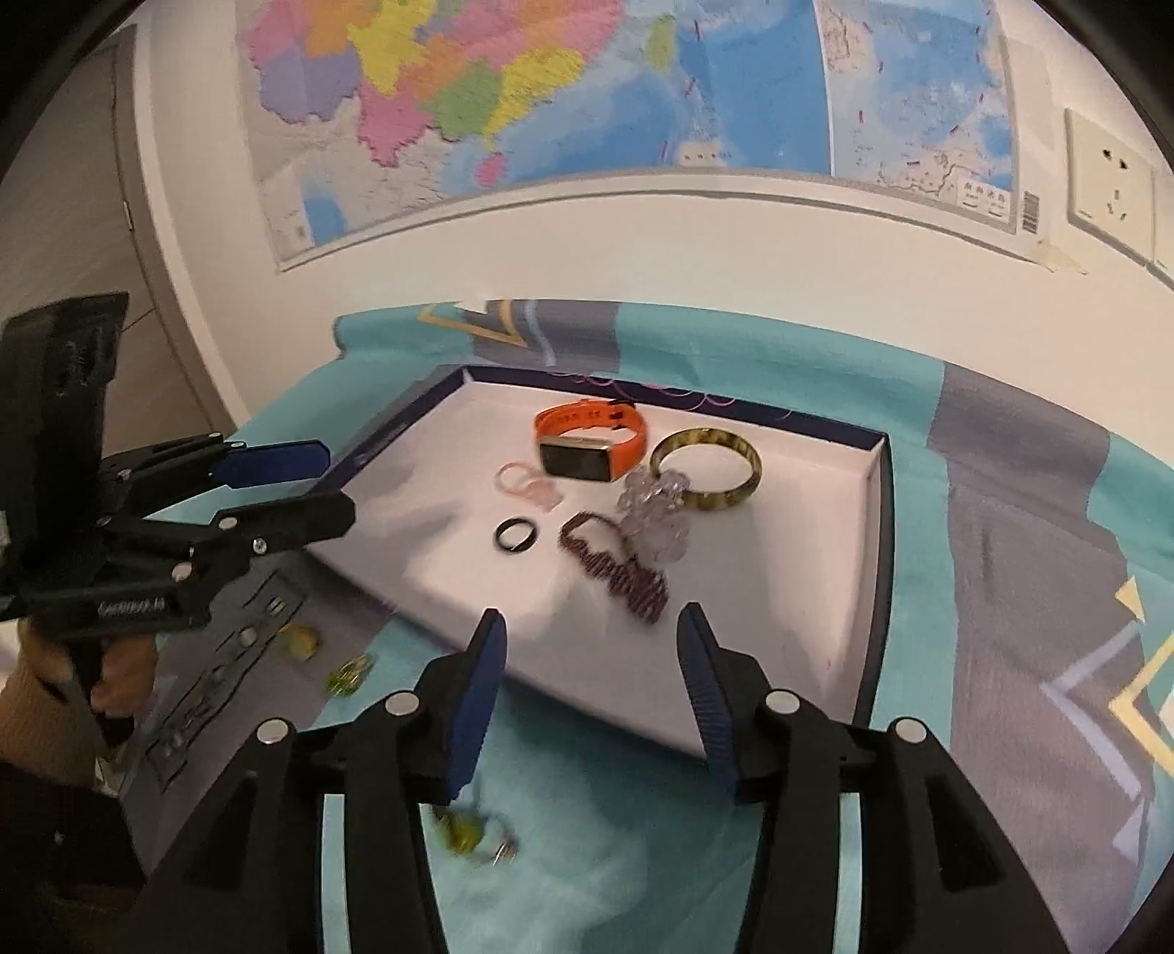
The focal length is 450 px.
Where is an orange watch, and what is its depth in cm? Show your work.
Location: (585, 459)
Edges: (537, 440), (646, 440)
Span in the image = 646 - 537 = 109 px
Physical span ≈ 6.0 cm
Distance from the camera = focal length · physical span / span in the image = 450 · 6.0 / 109 = 24.8 cm
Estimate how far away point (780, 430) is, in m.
0.23
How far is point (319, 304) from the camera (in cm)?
55.6
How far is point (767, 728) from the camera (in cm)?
7.1
